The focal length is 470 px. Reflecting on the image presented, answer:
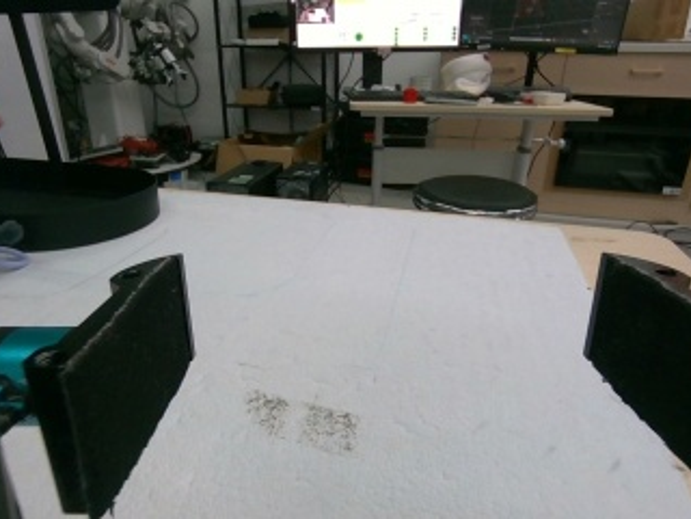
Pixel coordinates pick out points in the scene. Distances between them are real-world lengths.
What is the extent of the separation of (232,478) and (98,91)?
3.16 meters

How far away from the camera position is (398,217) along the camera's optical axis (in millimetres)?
442

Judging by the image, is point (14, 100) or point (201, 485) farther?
point (14, 100)

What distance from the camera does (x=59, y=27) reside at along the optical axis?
7.672 feet

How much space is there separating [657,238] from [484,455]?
0.39 metres

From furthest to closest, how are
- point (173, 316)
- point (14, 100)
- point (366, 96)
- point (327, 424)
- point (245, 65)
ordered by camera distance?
point (245, 65) > point (14, 100) > point (366, 96) > point (327, 424) > point (173, 316)

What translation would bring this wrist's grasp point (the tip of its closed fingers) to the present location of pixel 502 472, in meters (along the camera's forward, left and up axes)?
(0.062, -0.051, -0.073)

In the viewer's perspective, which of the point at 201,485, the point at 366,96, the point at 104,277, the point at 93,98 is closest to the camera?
the point at 201,485

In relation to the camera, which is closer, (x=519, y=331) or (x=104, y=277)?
(x=519, y=331)

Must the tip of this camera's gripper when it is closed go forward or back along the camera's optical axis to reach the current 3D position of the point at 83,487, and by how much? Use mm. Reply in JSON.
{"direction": "back", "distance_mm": 50}

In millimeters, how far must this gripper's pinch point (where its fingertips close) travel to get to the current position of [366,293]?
190

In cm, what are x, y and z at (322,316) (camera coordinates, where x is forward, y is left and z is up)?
(27.5, 1.3, -3.3)

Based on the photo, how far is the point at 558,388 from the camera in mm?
220

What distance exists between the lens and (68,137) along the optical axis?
273.3 cm

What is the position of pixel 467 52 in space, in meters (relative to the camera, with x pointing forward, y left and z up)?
(1.719, -0.446, 0.756)

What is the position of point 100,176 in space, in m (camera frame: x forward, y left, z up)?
(0.485, 0.256, 0.087)

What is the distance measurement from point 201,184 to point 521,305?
9.177 feet

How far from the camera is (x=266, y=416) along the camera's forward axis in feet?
0.65

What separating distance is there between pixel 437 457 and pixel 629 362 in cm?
10.9

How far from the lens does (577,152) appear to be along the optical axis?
2447 millimetres

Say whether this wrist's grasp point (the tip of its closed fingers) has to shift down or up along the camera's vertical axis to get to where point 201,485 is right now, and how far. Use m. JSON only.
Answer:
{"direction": "down", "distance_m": 0.074}

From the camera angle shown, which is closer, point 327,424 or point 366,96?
point 327,424

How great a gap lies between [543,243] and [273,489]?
0.31 metres

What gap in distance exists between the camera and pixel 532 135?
1827 millimetres

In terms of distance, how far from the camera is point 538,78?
1882 mm

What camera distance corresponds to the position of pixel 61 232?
353 millimetres

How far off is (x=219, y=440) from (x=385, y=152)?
5.811ft
